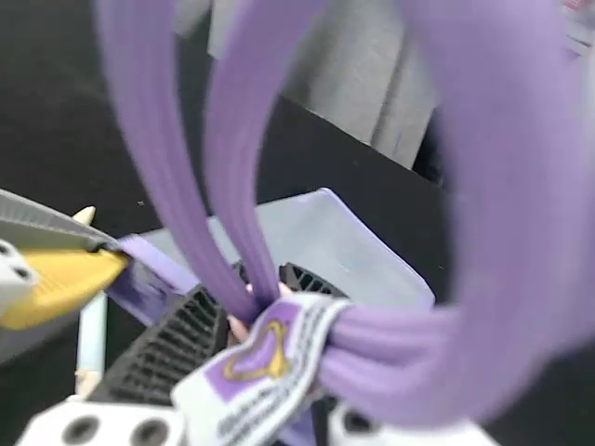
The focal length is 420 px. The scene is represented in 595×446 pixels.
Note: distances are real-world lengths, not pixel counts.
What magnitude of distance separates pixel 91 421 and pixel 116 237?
9.02 inches

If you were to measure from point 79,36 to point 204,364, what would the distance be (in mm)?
445

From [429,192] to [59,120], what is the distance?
346 millimetres

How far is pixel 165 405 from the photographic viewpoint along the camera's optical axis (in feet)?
0.27

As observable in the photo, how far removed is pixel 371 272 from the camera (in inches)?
12.96

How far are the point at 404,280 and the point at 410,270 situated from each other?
0.01 meters

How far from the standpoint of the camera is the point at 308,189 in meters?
0.38

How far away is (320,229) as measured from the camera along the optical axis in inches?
13.51

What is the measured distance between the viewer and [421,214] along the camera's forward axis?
40.9 centimetres

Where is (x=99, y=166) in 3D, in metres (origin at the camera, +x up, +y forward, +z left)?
(0.043, 0.318, 0.156)

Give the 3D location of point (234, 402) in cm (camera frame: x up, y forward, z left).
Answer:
(-3.3, 7.7, 1.3)

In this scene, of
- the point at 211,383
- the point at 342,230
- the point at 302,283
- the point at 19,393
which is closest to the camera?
the point at 211,383

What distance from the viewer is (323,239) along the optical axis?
33.6 cm

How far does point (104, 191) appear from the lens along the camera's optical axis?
0.30 m

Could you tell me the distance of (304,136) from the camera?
17.06 inches

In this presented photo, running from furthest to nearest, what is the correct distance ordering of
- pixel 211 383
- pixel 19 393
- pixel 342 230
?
pixel 342 230, pixel 19 393, pixel 211 383

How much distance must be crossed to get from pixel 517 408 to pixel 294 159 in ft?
0.89

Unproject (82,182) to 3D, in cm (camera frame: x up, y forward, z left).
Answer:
(2.9, 30.3, 16.1)

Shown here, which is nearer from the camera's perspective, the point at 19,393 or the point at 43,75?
the point at 19,393

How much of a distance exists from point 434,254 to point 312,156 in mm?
149

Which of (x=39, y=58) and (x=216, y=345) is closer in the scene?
(x=216, y=345)

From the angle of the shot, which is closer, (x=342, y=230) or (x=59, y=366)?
(x=59, y=366)

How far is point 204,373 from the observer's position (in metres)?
0.09
